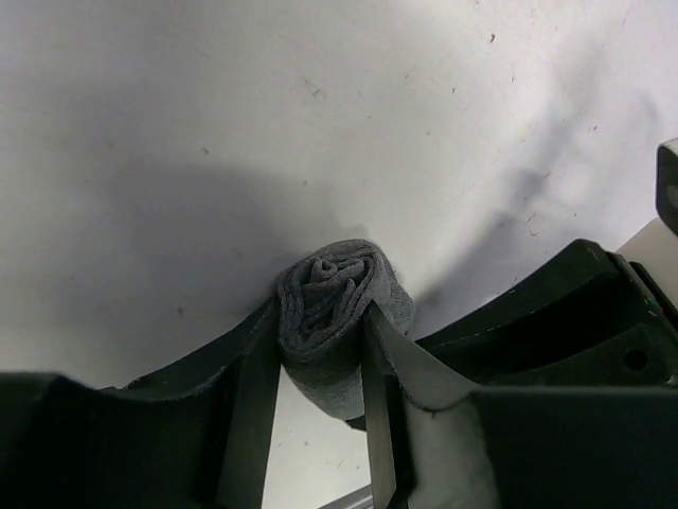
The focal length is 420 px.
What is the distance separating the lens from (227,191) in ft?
0.386

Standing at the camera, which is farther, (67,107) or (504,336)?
(504,336)

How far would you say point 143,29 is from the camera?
8.7 centimetres

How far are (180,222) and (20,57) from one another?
0.049 meters

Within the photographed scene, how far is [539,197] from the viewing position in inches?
9.28

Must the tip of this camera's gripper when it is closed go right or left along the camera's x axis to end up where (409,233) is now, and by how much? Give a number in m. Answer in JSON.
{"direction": "right", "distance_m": 0.037}

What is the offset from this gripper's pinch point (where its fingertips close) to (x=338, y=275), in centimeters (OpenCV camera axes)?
(0.6, -1.1, -0.5)

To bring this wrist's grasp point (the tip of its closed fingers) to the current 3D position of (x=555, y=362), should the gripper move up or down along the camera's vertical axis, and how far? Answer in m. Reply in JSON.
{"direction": "down", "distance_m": 0.024}

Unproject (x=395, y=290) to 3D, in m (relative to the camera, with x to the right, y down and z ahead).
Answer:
(0.025, 0.014, 0.176)

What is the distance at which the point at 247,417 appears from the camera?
3.45 inches

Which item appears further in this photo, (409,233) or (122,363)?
(409,233)

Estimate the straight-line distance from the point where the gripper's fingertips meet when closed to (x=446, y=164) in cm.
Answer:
7.8

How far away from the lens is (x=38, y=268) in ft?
0.323

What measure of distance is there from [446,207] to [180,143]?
12.1 centimetres

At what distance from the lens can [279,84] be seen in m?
0.110

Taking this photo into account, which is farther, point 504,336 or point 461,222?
point 461,222

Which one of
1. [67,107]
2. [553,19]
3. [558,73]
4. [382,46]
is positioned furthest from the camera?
[558,73]

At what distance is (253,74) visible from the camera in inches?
4.14

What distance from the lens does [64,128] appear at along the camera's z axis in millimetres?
87

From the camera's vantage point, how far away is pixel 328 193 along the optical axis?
0.462 feet

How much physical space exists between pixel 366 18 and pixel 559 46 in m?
0.108

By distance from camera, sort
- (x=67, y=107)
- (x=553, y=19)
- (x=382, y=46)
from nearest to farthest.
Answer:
(x=67, y=107) → (x=382, y=46) → (x=553, y=19)

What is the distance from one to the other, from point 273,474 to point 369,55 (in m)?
0.202

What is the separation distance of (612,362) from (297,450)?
15.4 centimetres

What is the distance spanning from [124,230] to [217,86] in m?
0.044

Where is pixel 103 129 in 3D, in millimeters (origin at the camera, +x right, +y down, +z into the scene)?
(-52, -28, 92)

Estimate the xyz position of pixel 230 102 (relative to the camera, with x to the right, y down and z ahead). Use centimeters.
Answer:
(-2.7, -3.9, 10.5)
